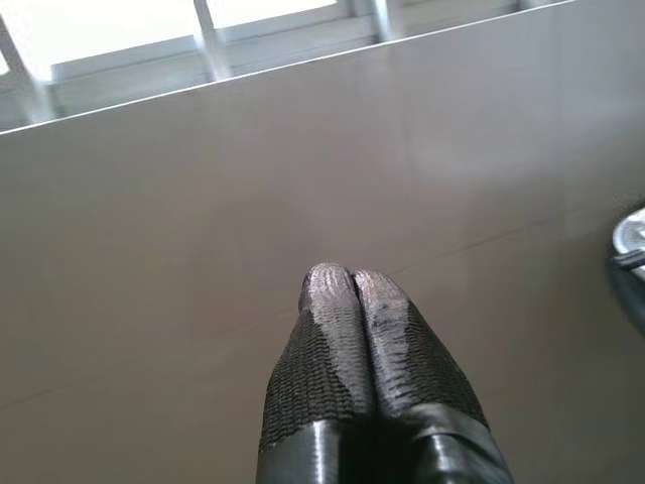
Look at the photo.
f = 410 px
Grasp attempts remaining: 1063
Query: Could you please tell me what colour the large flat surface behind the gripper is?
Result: The large flat surface is a greyish brown.
Query: If you measured straight from the spot near (303, 151) to the spot at (88, 142) with a ruler, what would you get? Use centimeters.
Result: 17.6 cm
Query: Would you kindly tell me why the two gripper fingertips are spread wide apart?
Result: Actually, the two gripper fingertips are close together and appear to be touching or nearly touching.
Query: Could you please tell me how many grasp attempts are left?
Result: 1063 grasp attempts
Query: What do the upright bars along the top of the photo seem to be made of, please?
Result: The upright bars seem to be made of shiny metal.
